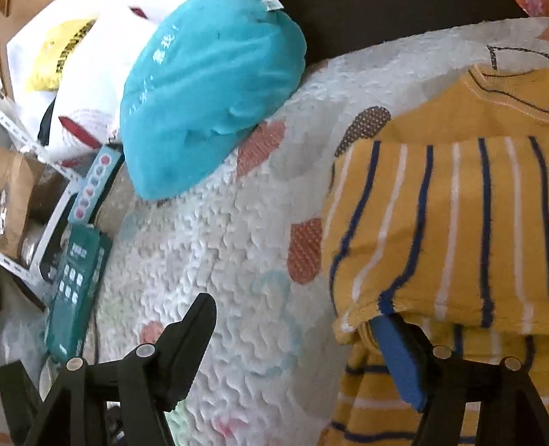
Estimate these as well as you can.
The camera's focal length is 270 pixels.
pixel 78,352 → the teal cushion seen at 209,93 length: 540 millimetres
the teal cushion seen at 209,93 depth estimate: 311 millimetres
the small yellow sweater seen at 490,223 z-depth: 102 millimetres
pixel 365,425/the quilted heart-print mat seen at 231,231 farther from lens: the quilted heart-print mat seen at 231,231
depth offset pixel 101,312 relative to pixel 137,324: 86 millimetres
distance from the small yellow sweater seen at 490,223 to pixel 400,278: 57 millimetres
